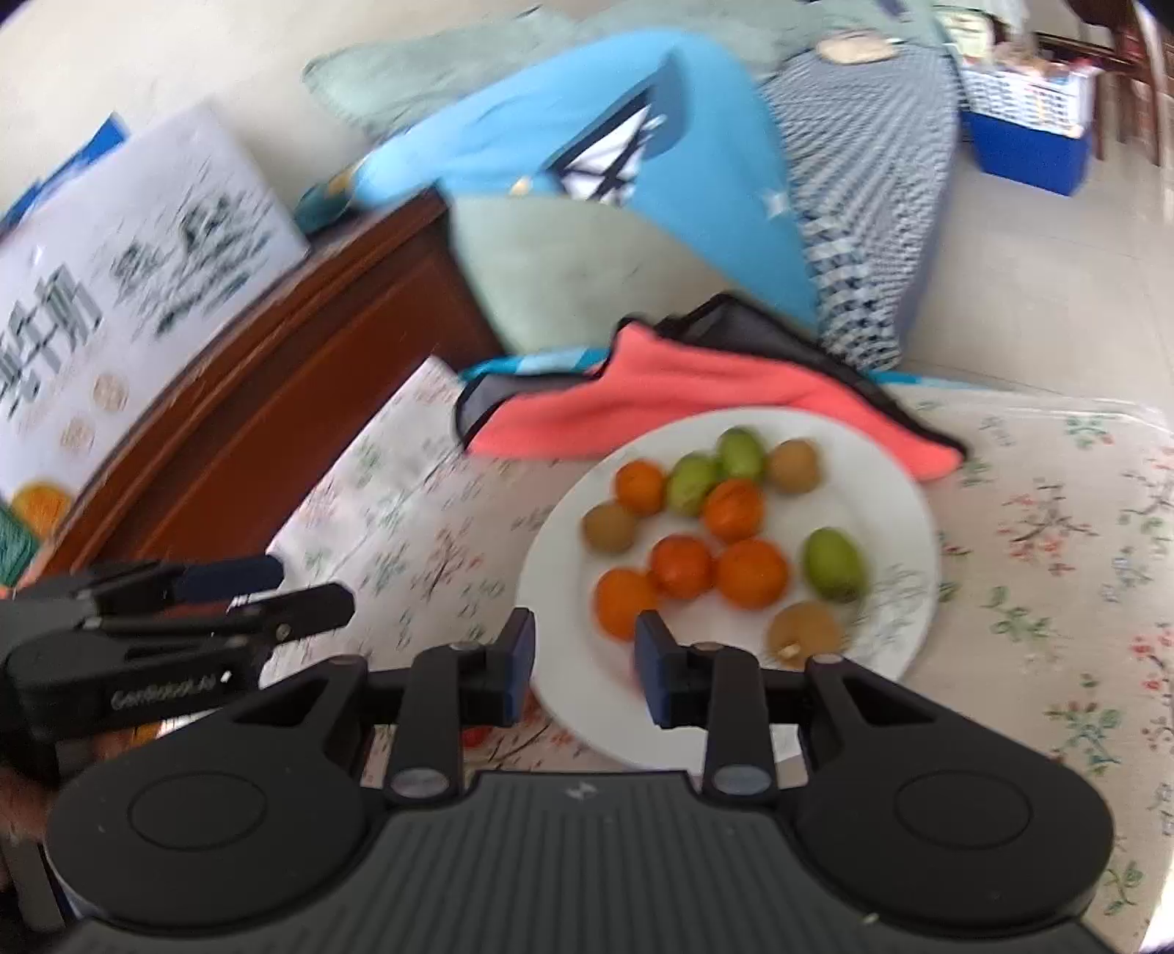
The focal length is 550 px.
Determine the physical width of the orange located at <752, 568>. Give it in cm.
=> 3.0 centimeters
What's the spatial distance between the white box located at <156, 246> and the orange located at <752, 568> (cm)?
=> 47.4 centimeters
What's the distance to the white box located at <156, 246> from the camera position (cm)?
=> 30.3 centimeters
